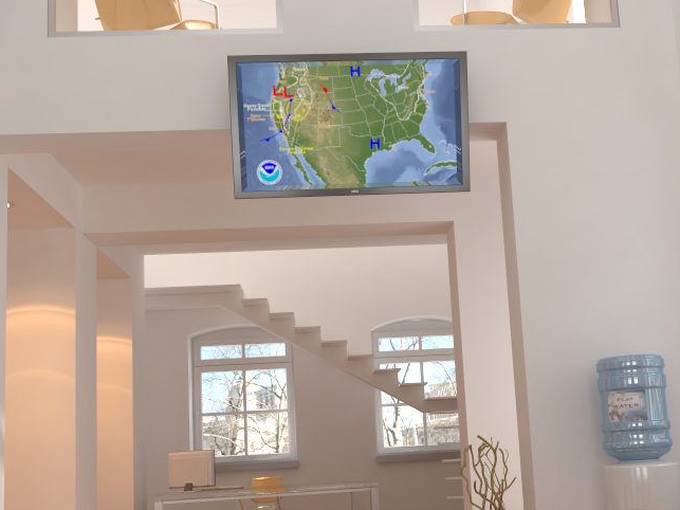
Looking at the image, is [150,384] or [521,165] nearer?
[521,165]

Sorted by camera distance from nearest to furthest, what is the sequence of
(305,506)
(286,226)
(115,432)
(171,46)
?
1. (171,46)
2. (286,226)
3. (115,432)
4. (305,506)

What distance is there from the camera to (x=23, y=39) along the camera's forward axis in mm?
5787

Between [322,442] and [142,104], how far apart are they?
676cm

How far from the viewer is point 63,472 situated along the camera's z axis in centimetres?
745

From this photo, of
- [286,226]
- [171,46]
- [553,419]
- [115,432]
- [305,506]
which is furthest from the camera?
[305,506]

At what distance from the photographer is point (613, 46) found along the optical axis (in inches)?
230

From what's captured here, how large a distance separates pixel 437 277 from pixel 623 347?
6.62 meters

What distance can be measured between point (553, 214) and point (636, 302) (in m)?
0.72

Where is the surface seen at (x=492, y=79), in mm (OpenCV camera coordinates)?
(939, -1076, 5779)

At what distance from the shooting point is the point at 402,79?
5527mm

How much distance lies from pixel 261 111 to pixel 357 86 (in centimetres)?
58

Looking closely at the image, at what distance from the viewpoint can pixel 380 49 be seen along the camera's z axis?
229 inches

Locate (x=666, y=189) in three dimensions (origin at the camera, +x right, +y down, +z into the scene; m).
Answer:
(2.00, -0.40, 5.65)

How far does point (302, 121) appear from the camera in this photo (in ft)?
18.1

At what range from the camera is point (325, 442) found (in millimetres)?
11579

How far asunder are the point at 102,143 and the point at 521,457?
319 centimetres

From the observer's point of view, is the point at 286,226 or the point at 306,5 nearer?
the point at 306,5

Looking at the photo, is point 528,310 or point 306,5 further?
point 306,5

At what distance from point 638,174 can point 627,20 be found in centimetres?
100

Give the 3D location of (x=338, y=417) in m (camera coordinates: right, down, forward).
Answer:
(-0.01, 2.03, 11.65)

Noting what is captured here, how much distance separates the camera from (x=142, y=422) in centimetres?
1020

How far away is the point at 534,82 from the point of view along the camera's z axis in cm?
578
